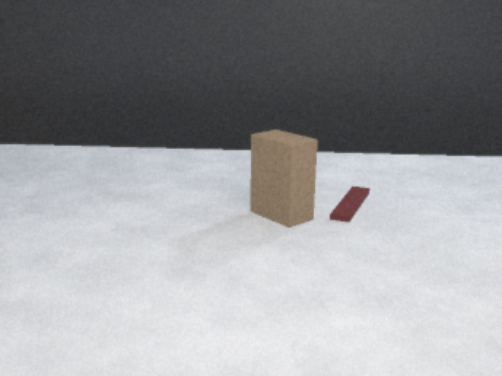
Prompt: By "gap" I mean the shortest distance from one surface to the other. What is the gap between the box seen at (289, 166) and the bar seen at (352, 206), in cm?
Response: 1.5 cm

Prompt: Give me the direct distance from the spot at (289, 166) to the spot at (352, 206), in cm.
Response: 9.0 cm

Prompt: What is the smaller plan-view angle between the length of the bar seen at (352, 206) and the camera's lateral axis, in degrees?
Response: 68 degrees

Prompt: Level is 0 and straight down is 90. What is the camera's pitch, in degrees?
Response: 18 degrees

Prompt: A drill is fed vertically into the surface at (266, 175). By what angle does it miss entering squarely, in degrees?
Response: 90 degrees

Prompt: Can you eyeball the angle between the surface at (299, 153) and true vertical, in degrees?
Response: 0 degrees

